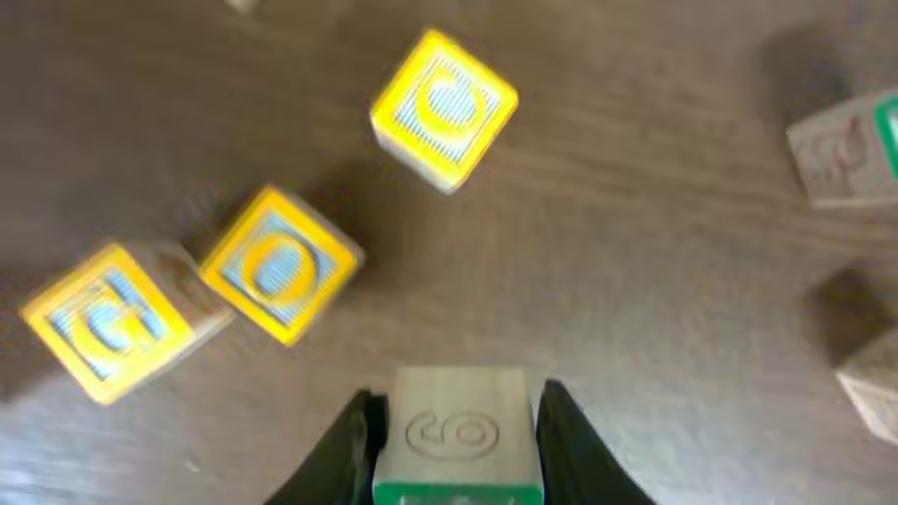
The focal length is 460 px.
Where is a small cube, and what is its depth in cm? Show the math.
Pixel: (843, 140)
Opposite edges: (841, 104), (851, 206)
Size in the image = √((851 − 841)² + (206 − 104)²) = 102 px
Physical size ≈ 3.3 cm
Depth = focal length × physical size ÷ size in the image = 460 × 3.3 ÷ 102 = 14.9 cm
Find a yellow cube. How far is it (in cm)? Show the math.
Pixel: (444, 107)
Opposite edges: (395, 77), (487, 145)
Size in the image = √((487 − 395)² + (145 − 77)²) = 114 px
Physical size ≈ 3.0 cm
Depth = focal length × physical size ÷ size in the image = 460 × 3.0 ÷ 114 = 12.1 cm
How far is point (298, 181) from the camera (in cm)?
14.9
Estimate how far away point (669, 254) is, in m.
0.161
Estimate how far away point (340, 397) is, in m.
0.153
